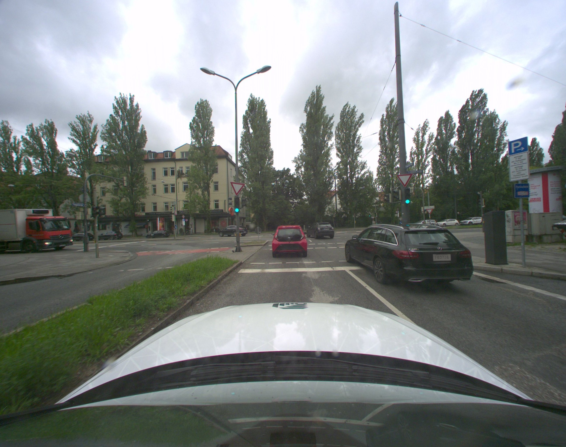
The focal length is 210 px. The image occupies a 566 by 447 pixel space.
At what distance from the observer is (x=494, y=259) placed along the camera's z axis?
6.70 metres

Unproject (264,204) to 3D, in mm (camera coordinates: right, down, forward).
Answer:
(-4660, -3511, 43211)

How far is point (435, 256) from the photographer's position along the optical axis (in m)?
4.24

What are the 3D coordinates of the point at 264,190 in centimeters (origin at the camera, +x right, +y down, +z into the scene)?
(-468, -654, 4386)

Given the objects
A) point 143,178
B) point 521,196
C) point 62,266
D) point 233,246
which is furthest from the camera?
point 143,178

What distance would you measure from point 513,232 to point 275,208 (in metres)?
41.5

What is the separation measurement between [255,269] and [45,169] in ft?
207

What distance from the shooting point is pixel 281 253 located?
9.67 meters

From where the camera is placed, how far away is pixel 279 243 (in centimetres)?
924

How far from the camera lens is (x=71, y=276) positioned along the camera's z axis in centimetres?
749

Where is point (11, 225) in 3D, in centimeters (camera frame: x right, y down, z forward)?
(-2289, 26, 1759)

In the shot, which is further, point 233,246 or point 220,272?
point 233,246

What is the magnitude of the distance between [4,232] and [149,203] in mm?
35435

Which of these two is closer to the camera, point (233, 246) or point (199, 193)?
point (233, 246)

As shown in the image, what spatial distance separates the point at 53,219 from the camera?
60.9 ft

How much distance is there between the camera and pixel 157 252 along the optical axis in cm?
1384

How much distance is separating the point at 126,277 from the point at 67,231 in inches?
772

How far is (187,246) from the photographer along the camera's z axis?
1724 centimetres

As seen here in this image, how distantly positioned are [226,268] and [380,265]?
453 centimetres

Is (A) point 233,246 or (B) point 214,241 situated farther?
(B) point 214,241

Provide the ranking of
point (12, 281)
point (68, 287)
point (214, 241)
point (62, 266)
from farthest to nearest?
1. point (214, 241)
2. point (62, 266)
3. point (12, 281)
4. point (68, 287)

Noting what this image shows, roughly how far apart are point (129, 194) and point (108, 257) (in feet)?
128

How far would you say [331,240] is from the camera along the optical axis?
56.6 ft
